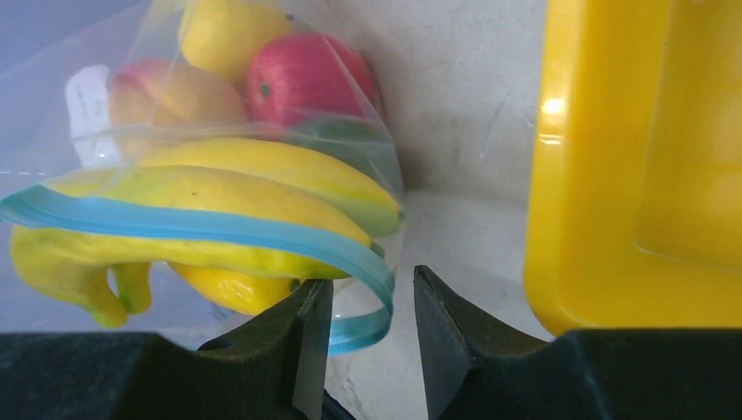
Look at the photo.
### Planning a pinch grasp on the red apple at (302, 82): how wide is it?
3 inches

